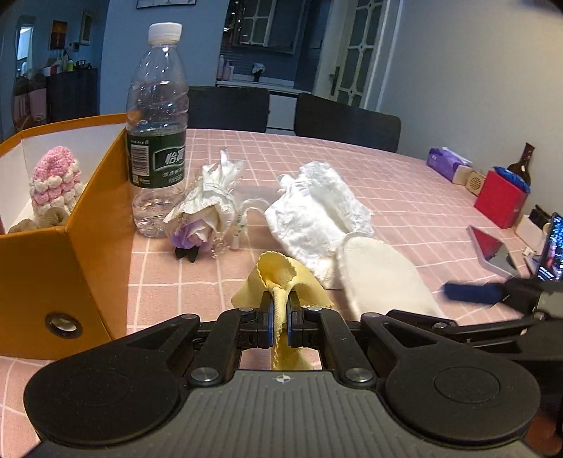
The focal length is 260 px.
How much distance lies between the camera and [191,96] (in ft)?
2.147

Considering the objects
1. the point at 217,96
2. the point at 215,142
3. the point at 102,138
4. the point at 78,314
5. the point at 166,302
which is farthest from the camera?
the point at 217,96

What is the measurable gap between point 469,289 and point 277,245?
205mm

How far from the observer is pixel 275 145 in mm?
623

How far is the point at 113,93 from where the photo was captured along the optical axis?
4.609 feet

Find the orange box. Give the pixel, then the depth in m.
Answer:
(70,253), 0.092 m

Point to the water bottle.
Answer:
(156,133)

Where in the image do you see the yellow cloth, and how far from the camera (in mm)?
[282,278], 150 mm

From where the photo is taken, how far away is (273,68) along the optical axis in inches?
83.99

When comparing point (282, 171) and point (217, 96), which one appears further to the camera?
point (217, 96)

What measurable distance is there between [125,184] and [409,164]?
2.636ft

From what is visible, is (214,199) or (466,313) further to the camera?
(466,313)

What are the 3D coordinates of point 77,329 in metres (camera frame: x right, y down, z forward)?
(-0.130, 0.058, 0.116)

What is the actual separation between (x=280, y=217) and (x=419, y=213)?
1.156 ft

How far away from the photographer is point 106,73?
1.290 meters

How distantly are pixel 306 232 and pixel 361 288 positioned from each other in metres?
0.073

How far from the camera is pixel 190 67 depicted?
149.6cm

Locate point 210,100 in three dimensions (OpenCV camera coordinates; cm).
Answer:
(-22.1, -39.4, 67.3)

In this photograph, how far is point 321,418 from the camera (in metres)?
0.044

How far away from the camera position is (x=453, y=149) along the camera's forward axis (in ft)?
2.696
